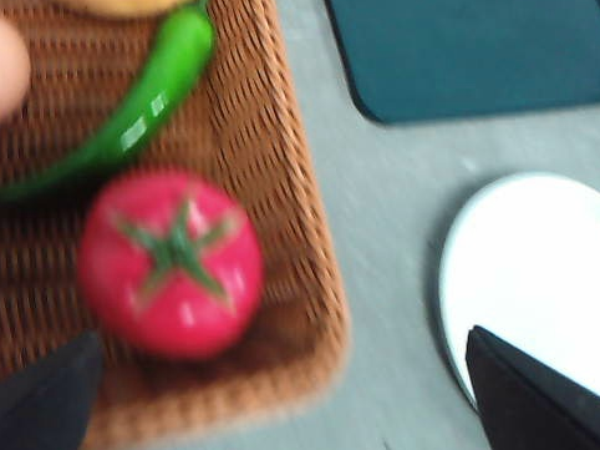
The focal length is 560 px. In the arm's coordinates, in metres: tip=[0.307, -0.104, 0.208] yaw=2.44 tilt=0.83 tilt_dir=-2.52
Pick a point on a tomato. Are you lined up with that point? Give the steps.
Tomato: at (169, 257)
Spot straight below the gripper: (211, 406)
Gap right in the image ≈ -0.022 m
Gap up in the image ≈ 0.054 m
Image right, in the arm's axes = (cos(yaw), sin(yaw)) = (cos(2.44), sin(2.44)) = (-0.764, 0.645)
Image up, in the arm's axes = (-sin(yaw), cos(yaw)) = (-0.645, -0.764)
Move = gap right × image right + gap up × image up = -0.022 × (-0.764, 0.645) + 0.054 × (-0.645, -0.764) = (-0.018, -0.055) m
Goal = tip + move = (0.307, -0.104) + (-0.018, -0.055) = (0.289, -0.159) m
Distance to move = √((-0.018)² + (-0.055)²) = 0.058 m
Lined up (within 0.02 m)? 0.058 ≥ 0.02, so no
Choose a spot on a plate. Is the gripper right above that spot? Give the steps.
Plate: at (548, 267)
Spot straight below the gripper: (211, 406)
Gap right in the image ≈ 0.228 m
Gap up in the image ≈ 0.100 m
Image right, in the arm's axes = (cos(yaw), sin(yaw)) = (cos(2.44), sin(2.44)) = (-0.764, 0.645)
Image up, in the arm's axes = (-sin(yaw), cos(yaw)) = (-0.645, -0.764)
Move = gap right × image right + gap up × image up = 0.228 × (-0.764, 0.645) + 0.100 × (-0.645, -0.764) = (-0.239, 0.071) m
Goal = tip + move = (0.307, -0.104) + (-0.239, 0.071) = (0.068, -0.033) m
Distance to move = √((-0.239)² + 0.071²) = 0.249 m
Lined up (within 0.02 m)? 0.249 ≥ 0.02, so no
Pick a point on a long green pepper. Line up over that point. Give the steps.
Long green pepper: at (183, 46)
Spot straight below the gripper: (211, 406)
Gap right in the image ≈ -0.024 m
Gap up in the image ≈ 0.184 m
Image right, in the arm's axes = (cos(yaw), sin(yaw)) = (cos(2.44), sin(2.44)) = (-0.764, 0.645)
Image up, in the arm's axes = (-sin(yaw), cos(yaw)) = (-0.645, -0.764)
Move = gap right × image right + gap up × image up = -0.024 × (-0.764, 0.645) + 0.184 × (-0.645, -0.764) = (-0.100, -0.156) m
Goal = tip + move = (0.307, -0.104) + (-0.100, -0.156) = (0.207, -0.260) m
Distance to move = √((-0.100)² + (-0.156)²) = 0.185 m
Lined up before moving (within 0.02 m)? 0.185 ≥ 0.02, so no
